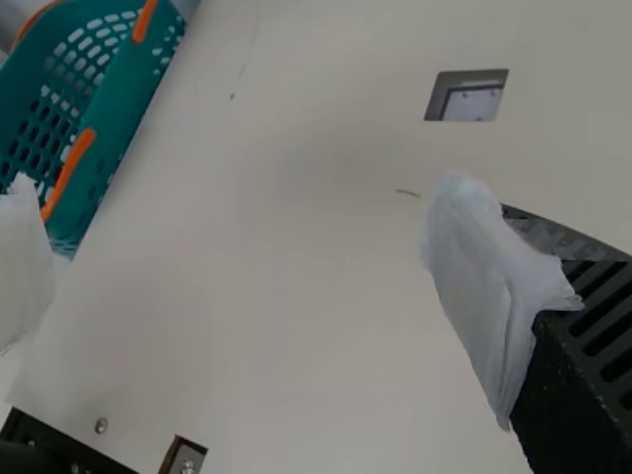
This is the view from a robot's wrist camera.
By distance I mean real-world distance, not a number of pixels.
Estimate the distance that separates the spot at (508, 7) and the spot at (265, 232). No need to be exact.
11 in

Say the depth of the spot at (265, 232). No need to be exact.
23 in

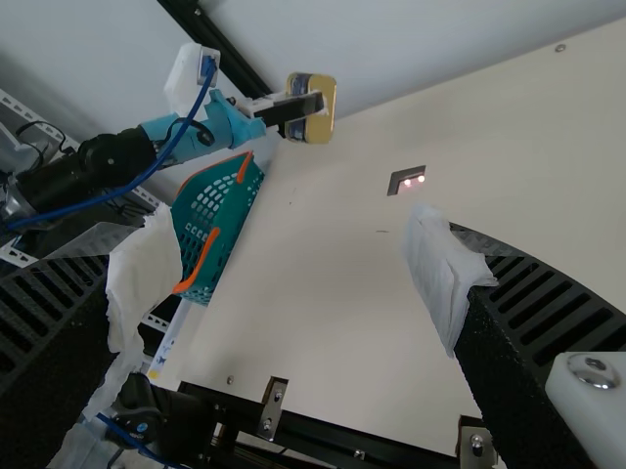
Estimate the distance that separates the spot at (189, 162) and the spot at (390, 198). No need to be exact.
33 in

Say the depth of the spot at (258, 52). No need to be exact.
32 in

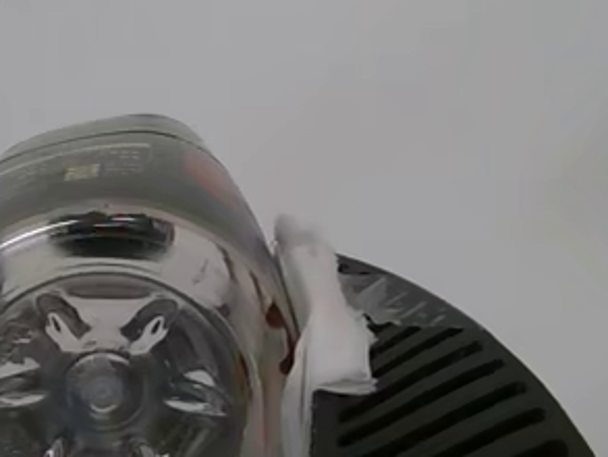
Estimate the distance that separates the spot at (167, 352) and the spot at (42, 73). No need to be exact.
16 in

Say the depth of the spot at (374, 96). No need to be exact.
19 in

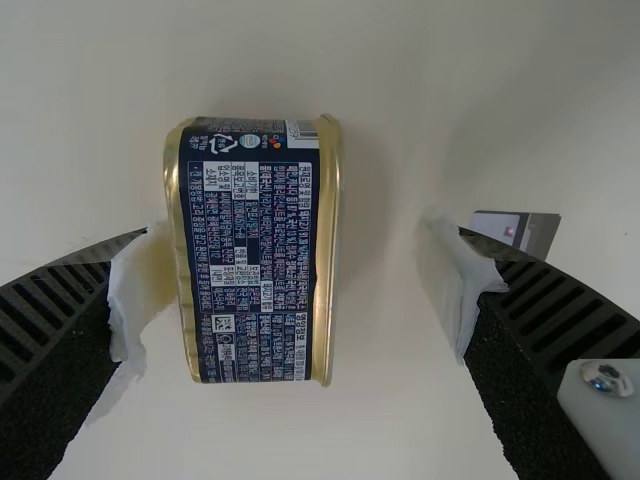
Estimate the distance that separates the spot at (381, 457) and the spot at (134, 432). No need to be exact.
6 in

Say the depth of the spot at (348, 141). No need to be exact.
6 in

